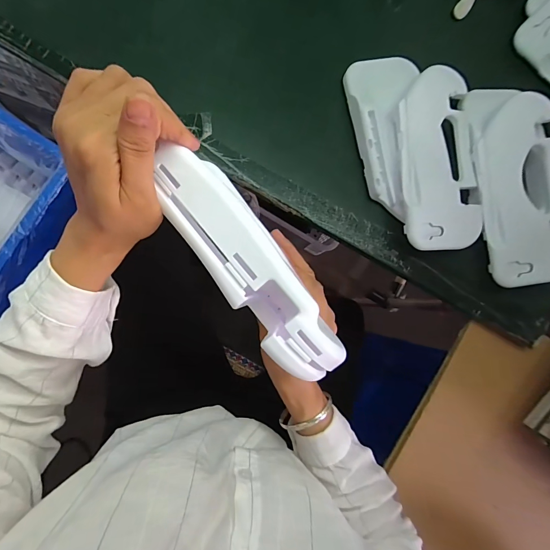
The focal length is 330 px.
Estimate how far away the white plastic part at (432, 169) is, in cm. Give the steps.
Endpoints: (430, 66), (445, 250)
True size ≈ 26.6 cm
Size in the image = sqrt((445 - 430)^2 + (250 - 66)^2) = 185 px
Depth = focal length * true size / size in the image = 330 * 26.6 / 185 = 47.4 cm
